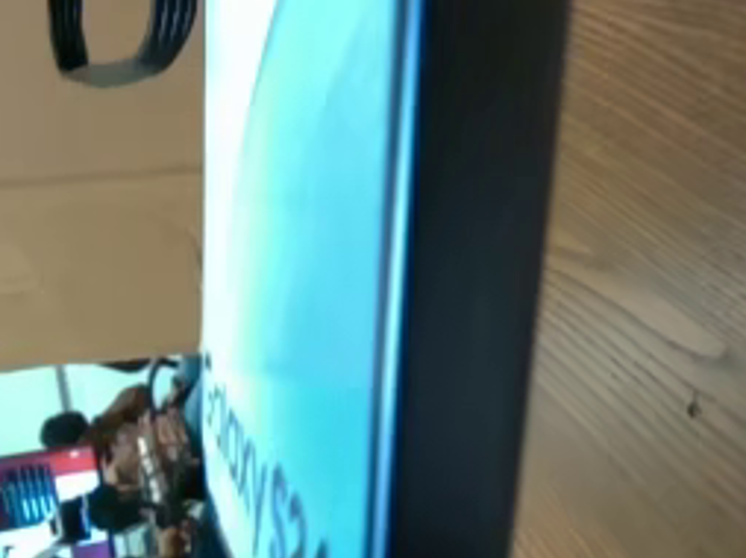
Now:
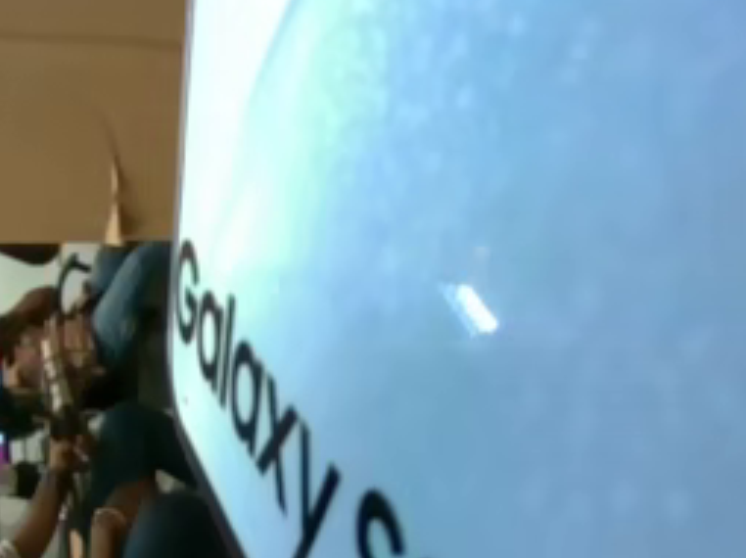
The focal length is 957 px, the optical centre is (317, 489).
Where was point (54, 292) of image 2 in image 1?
[145, 389]
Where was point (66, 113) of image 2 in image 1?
[153, 236]
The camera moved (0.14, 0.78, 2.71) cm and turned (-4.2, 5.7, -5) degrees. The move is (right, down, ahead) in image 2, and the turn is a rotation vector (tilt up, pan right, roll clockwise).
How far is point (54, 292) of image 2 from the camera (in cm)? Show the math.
In image 1: (145, 389)
Lens distortion: small
With the camera's turn undone = (145, 389) rotated by (4.2, -5.7, 5) degrees = (55, 295)
Parallax in y = 295 − 292 = 3 px, too small to triangulate
Estimated depth ≈ 347.7 cm
